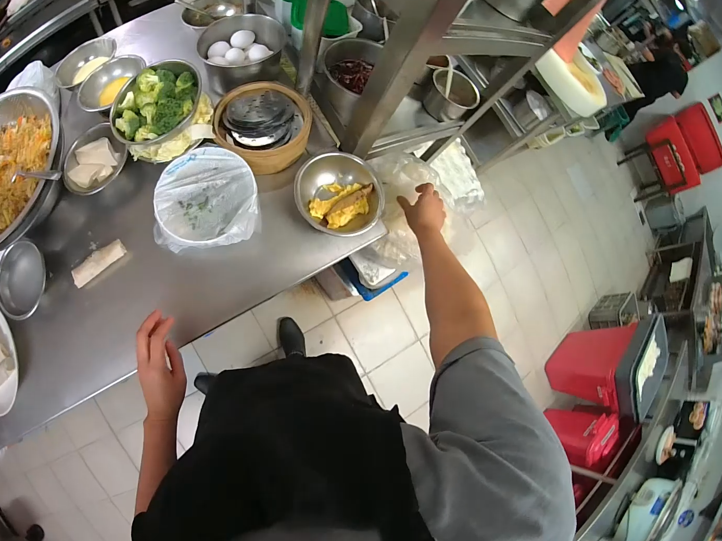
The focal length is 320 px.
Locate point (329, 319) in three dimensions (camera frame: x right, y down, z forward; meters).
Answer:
(-0.132, 0.212, 1.360)

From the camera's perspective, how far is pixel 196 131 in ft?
1.473

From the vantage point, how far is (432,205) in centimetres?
61.2

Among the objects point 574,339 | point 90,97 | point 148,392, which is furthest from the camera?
point 574,339

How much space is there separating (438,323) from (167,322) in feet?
1.190

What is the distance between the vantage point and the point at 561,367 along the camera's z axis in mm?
1652

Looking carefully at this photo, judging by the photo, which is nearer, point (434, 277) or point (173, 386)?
point (173, 386)

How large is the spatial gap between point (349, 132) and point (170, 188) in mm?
323

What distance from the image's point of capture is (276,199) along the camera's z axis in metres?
0.552

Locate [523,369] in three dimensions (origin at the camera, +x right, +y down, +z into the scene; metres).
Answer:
(0.984, 0.570, 1.668)

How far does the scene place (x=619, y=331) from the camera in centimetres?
158.5

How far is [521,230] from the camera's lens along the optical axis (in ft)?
5.709

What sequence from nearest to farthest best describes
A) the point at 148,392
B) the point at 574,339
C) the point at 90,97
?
1. the point at 148,392
2. the point at 90,97
3. the point at 574,339

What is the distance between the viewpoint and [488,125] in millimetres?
1589

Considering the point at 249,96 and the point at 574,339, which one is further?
the point at 574,339

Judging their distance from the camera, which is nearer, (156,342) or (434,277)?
(156,342)

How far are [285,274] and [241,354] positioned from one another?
0.853 m

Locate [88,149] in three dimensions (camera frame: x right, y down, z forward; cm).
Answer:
(-49.4, -23.3, 40.1)

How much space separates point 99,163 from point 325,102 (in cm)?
44.9

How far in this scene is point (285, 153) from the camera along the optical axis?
0.504 m

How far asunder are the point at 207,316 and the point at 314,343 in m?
0.859

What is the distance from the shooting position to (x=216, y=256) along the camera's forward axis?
1.712 feet

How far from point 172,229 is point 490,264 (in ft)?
4.986
